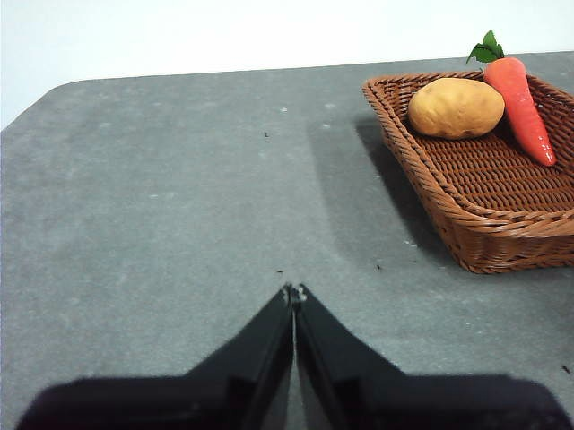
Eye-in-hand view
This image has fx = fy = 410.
**Where along the depth axis is the surface at (286, 146), counting from the camera?**
46.2 cm

**Could you tell me how far apart the surface at (356, 316) and the surface at (447, 305) really are?**
6.0 cm

**Need the closer of the surface at (447, 305) and the surface at (230, 86) to the camera.**
the surface at (447, 305)

**how much farther is the surface at (462, 64) compared to the surface at (543, 375)**
47.5 cm

**Looking at this photo, what's the depth of the surface at (317, 217)?**
35.0 cm

**What is the true 3D distance from the surface at (230, 86) to the surface at (462, 64)?**
39.5 cm

**Estimate, in the real 3D scene, the distance from the surface at (543, 375) to the surface at (286, 146).**
32.5 cm

